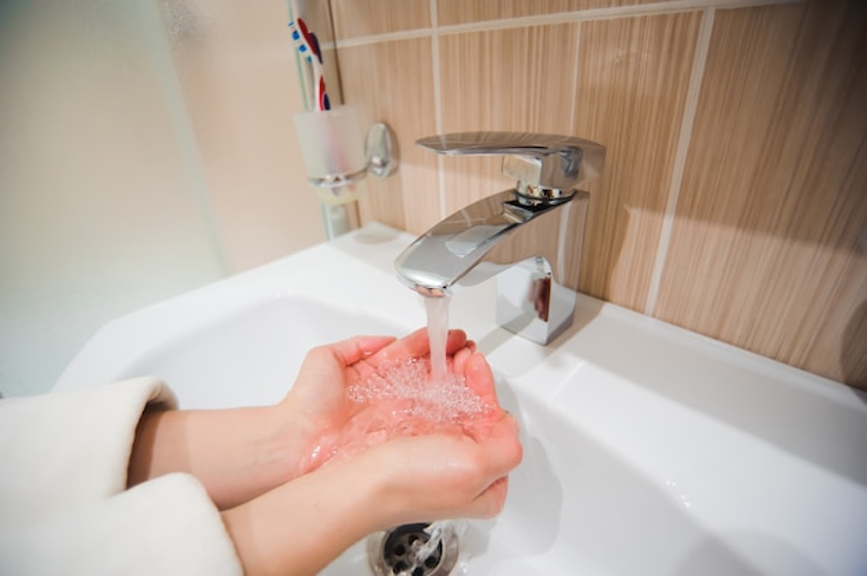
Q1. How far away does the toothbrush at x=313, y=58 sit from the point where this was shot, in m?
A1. Approximately 0.481 metres.

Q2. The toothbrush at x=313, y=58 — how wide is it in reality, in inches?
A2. 0.5 inches

